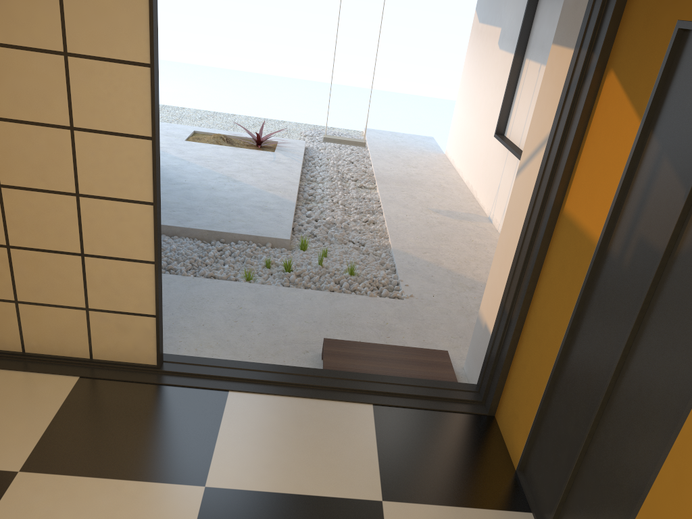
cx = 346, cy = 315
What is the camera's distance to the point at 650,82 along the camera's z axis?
5.90ft

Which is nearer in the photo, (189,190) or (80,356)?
(80,356)

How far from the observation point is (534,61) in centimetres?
509

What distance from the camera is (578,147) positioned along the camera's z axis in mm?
2221

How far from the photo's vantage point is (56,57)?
2130 mm

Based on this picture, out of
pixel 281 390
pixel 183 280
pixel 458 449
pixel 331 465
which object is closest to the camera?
pixel 331 465

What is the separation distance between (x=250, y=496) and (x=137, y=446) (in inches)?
20.1

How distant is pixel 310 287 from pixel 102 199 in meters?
1.88

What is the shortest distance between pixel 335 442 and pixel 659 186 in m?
1.53

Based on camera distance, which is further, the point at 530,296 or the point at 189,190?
the point at 189,190

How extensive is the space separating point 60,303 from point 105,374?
0.37 m

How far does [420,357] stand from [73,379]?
173 centimetres

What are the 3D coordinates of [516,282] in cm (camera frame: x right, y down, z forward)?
(74, -15, 260)

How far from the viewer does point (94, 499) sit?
208 cm

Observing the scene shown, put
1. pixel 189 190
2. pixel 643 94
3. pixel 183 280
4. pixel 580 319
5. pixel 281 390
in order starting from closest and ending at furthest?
pixel 643 94, pixel 580 319, pixel 281 390, pixel 183 280, pixel 189 190

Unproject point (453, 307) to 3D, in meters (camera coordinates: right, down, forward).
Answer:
(0.74, -0.06, 4.08)

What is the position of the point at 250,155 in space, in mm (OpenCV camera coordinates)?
(-1057, -1777, 6593)

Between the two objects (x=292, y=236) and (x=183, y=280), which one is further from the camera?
(x=292, y=236)

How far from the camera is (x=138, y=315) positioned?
8.66ft

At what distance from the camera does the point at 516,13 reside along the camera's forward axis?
5.76 m

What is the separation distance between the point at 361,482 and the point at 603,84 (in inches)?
67.0

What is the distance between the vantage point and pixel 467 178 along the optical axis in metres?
6.92

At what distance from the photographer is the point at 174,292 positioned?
3730 millimetres
